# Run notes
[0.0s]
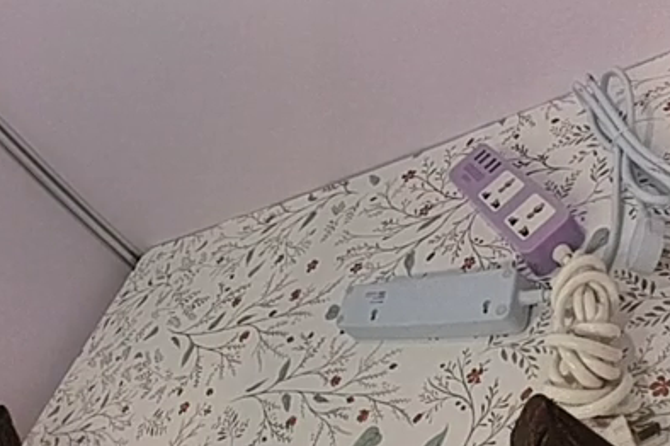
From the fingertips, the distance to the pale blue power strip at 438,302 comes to 35.2 cm.
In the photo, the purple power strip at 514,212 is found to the right of the gripper.
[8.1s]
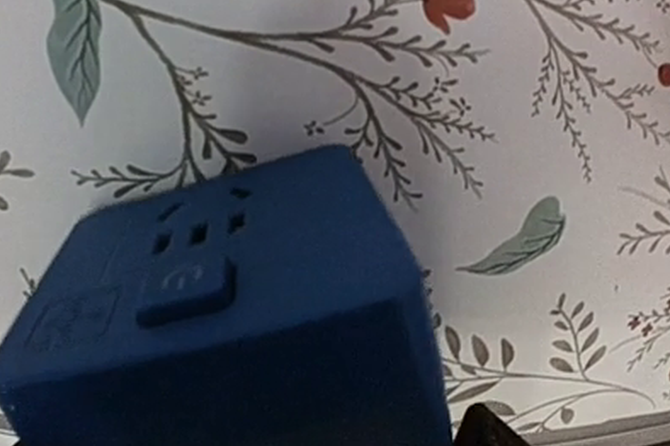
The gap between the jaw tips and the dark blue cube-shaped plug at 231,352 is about 4.0 cm.
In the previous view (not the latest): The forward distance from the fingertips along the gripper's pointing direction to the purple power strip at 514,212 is 29.5 cm.
